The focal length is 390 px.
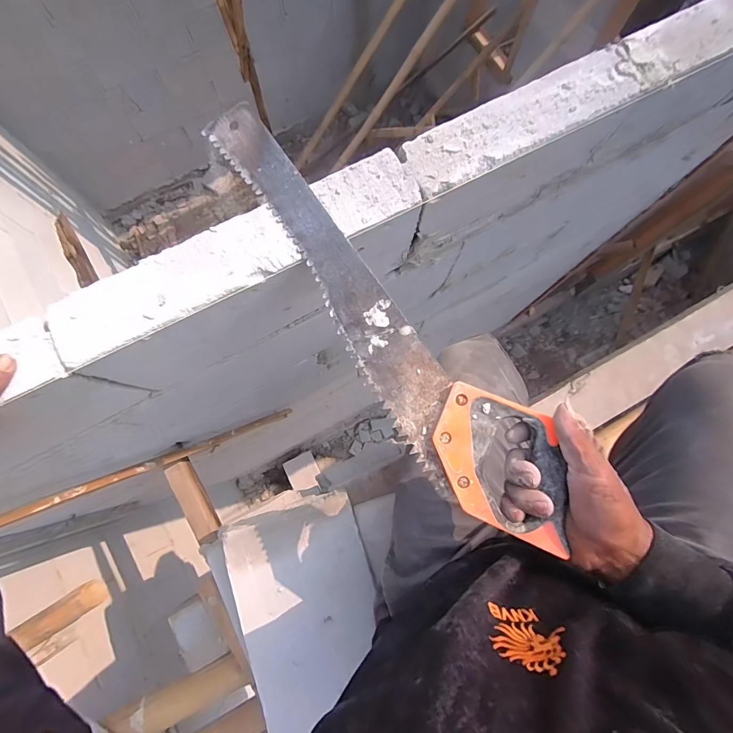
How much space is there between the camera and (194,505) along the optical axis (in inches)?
33.54

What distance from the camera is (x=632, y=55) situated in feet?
1.474

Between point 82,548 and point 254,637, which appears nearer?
point 254,637

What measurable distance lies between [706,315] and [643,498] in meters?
0.712

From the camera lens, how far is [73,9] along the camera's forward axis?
1.790 meters

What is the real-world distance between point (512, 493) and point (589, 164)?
521mm

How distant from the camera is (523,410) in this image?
0.356 m

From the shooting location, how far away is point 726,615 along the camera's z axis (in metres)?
0.292

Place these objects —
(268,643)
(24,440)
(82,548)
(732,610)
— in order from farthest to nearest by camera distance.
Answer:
(82,548) > (24,440) > (268,643) > (732,610)

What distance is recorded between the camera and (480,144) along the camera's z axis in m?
0.434

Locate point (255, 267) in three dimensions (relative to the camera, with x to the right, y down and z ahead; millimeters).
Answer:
(-117, -104, 409)

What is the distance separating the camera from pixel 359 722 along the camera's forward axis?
0.238m

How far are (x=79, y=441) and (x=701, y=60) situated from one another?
3.441 feet

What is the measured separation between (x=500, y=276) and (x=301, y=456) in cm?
192.0

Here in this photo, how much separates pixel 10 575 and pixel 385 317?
1.177m

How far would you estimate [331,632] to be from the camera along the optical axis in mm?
570

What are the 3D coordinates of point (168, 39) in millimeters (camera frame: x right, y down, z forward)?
(-1044, -1719, 2046)

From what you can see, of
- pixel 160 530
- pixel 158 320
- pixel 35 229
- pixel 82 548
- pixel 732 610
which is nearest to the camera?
pixel 732 610

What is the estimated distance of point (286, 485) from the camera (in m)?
2.725

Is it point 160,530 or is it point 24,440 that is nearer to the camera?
point 24,440

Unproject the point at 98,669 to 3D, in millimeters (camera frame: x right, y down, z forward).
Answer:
(-704, 795, 1020)

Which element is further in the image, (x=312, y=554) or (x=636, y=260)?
(x=636, y=260)

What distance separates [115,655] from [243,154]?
1.356 m
